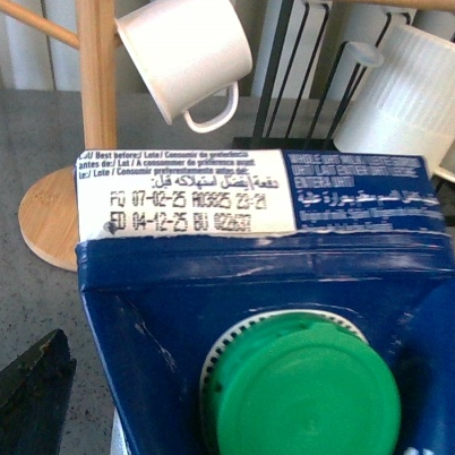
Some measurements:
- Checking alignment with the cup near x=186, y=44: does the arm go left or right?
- Left
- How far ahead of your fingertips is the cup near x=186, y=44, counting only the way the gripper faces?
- About 20.5 centimeters
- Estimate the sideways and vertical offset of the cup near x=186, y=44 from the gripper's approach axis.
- 2.2 centimeters to the left and 3.8 centimeters up
